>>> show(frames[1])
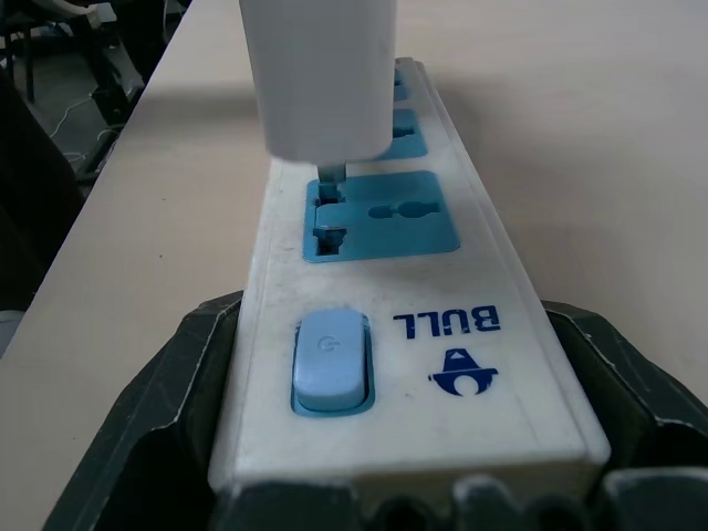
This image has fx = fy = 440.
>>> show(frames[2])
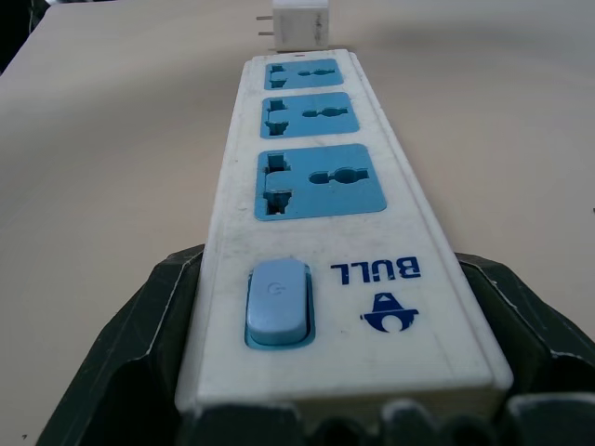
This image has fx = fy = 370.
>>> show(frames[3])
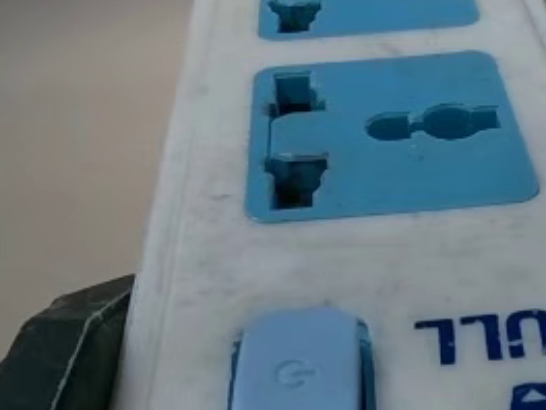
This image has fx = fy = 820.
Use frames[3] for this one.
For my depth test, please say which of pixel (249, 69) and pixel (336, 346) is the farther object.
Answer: I'd go with pixel (249, 69).
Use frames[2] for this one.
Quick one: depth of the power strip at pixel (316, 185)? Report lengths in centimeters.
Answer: Estimated at 9.7 cm.
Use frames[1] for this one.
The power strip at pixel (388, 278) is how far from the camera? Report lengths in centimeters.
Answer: I'd say 8.0 cm.
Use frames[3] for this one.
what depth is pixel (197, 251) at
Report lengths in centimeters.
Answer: 8.4 cm.
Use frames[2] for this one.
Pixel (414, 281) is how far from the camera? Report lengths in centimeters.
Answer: That's 7.1 cm.
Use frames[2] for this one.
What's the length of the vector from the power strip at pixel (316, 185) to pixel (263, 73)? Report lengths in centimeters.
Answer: They're about 8.7 cm apart.
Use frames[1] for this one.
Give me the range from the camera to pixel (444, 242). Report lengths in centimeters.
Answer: It's about 8.6 cm away.
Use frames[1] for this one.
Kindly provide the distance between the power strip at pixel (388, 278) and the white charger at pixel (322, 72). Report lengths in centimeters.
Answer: Best guess: 3.6 cm.
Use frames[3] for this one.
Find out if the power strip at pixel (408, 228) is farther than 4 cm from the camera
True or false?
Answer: true
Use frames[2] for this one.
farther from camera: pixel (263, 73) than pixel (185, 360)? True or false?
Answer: true
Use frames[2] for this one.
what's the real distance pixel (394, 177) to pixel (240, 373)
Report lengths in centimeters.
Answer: Straight line: 6.3 cm.
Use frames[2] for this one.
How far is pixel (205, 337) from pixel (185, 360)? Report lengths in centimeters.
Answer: Best guess: 0.5 cm.
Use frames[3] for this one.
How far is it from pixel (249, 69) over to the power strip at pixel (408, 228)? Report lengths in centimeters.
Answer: My estimate is 4.0 cm.
